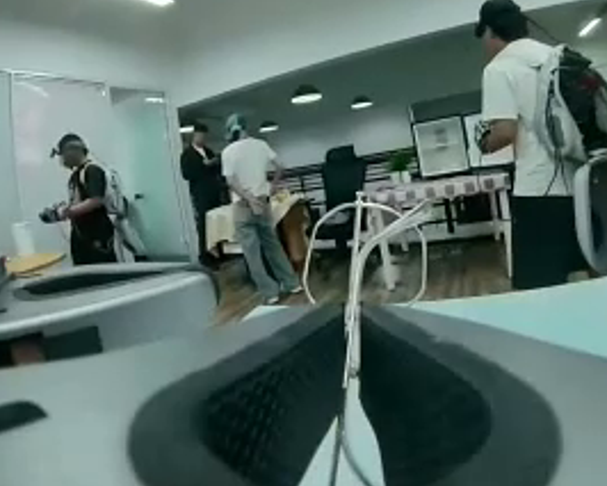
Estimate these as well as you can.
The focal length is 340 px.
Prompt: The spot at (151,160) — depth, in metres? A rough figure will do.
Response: Around 4.25 m

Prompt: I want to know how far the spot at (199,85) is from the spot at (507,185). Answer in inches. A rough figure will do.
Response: Around 150 in

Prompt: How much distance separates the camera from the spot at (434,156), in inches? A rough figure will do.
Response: Around 98 in

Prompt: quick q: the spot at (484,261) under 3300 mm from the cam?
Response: Yep

